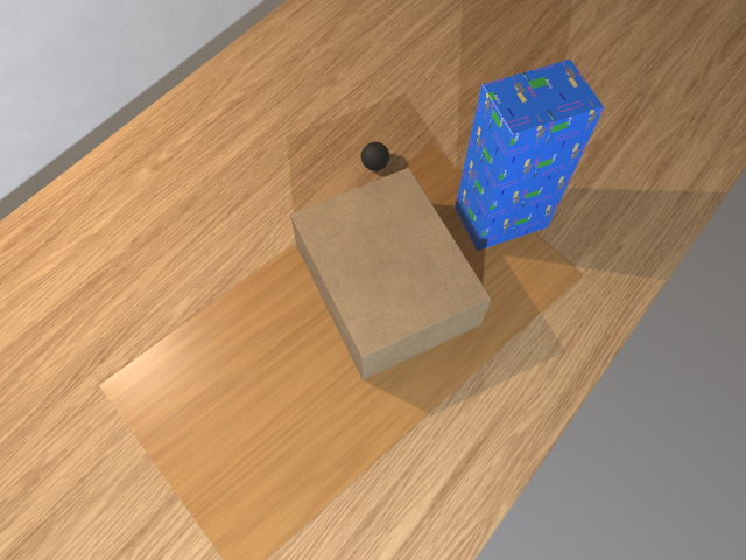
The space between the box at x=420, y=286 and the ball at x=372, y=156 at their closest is 55 millimeters.
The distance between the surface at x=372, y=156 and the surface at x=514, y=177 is 229 millimeters.
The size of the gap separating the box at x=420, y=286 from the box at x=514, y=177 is 49 millimeters.
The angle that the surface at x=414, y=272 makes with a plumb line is 90 degrees.
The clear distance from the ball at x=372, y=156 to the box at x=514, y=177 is 110 millimeters.
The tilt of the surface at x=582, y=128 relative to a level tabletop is 90 degrees.
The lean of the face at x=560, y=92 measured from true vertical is 90 degrees.
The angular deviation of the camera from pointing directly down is 27 degrees.
